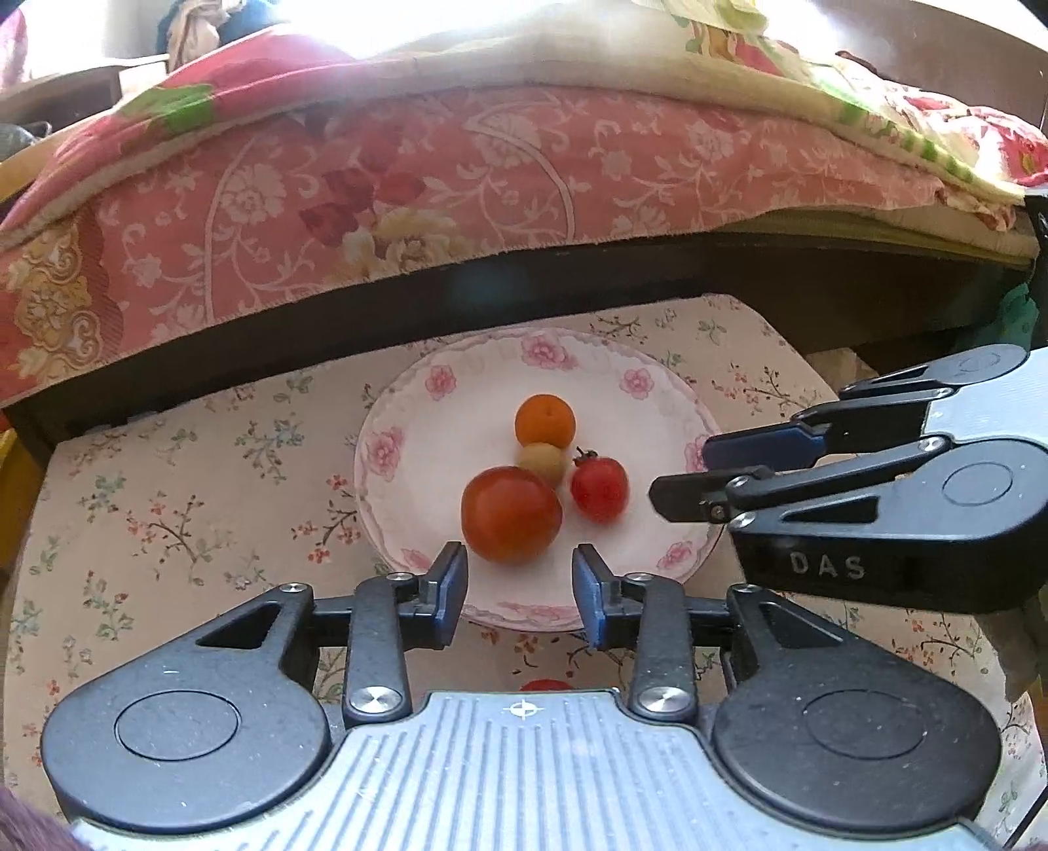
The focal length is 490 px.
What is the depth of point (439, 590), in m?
0.11
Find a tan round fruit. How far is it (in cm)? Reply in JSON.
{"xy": [543, 453], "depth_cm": 24.7}
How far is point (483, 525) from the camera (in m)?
0.20
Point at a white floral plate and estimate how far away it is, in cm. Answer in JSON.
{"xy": [438, 427], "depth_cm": 26.7}
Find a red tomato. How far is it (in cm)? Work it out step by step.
Location: (598, 483)
Edge pixels: (593, 521), (605, 457)
Apparent size = sqrt((605 - 593)^2 + (521 - 457)^2) = 65 px
Actual size: about 3.0 cm
Distance from the camera = focal length * actual size / apparent size = 490 * 3.0 / 65 = 22.6 cm
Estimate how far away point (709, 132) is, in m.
0.31
